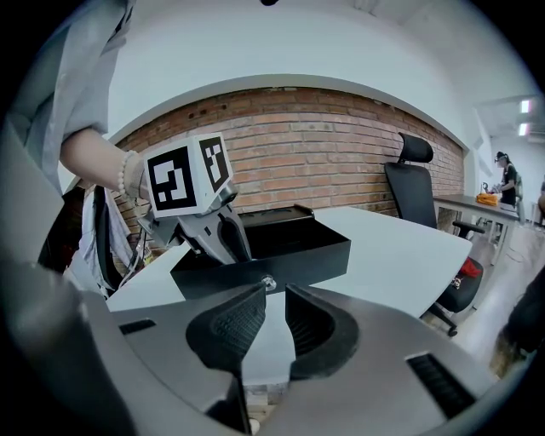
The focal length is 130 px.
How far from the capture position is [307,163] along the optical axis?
2.122ft

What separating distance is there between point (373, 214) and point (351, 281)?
456mm

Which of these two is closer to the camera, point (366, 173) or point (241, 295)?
point (241, 295)

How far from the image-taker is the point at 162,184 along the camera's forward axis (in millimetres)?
96

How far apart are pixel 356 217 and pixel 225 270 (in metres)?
0.52

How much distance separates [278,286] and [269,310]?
1.30 inches

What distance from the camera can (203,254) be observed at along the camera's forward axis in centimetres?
14.3

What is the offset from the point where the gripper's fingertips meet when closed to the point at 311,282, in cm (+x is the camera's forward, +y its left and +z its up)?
(6.4, -5.8, -3.8)

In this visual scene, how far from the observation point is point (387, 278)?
0.15 m

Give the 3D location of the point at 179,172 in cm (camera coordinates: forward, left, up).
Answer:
(9.2, 8.4, 4.1)

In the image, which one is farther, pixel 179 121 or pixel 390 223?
pixel 179 121

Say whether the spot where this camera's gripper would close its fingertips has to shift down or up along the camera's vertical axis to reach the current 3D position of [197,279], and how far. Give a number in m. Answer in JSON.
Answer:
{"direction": "down", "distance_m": 0.022}

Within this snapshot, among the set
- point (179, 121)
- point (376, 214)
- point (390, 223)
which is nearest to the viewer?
point (390, 223)

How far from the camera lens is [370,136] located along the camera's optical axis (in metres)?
0.62

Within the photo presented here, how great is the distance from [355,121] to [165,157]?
3.129 feet

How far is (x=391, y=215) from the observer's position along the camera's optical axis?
2.488 ft

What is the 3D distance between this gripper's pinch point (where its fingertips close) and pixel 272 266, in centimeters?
4.2

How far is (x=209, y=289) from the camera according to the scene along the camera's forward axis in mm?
142

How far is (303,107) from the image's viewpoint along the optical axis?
0.57 m

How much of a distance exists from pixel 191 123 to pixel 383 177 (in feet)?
4.08

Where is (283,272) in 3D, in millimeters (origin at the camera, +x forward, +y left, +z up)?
(154, -10, -68)

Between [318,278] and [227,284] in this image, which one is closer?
[227,284]

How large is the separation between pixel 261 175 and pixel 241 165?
0.12 m

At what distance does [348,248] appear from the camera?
0.17m

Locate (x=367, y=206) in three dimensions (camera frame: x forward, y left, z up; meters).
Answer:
(0.727, -0.595, 0.083)

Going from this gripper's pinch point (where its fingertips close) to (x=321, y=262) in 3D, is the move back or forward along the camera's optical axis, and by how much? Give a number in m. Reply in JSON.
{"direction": "forward", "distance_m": 0.055}

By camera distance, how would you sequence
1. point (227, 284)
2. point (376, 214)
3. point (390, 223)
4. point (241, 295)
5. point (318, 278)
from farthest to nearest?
point (376, 214)
point (390, 223)
point (318, 278)
point (227, 284)
point (241, 295)
